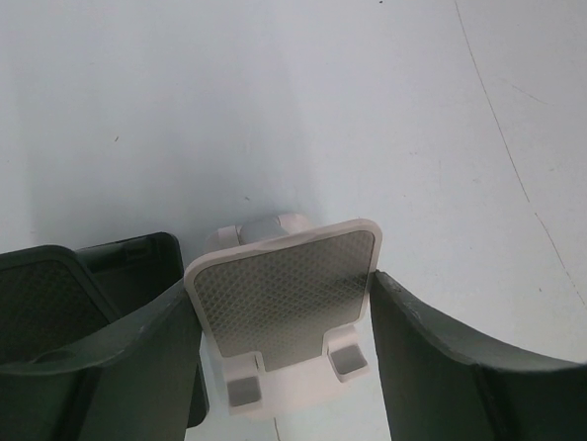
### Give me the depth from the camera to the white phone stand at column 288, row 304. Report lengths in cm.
14.3 cm

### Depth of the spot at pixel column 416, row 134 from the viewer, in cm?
24.9 cm

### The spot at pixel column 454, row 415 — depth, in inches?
2.7 in

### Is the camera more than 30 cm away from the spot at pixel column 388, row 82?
no

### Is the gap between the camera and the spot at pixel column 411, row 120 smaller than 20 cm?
no

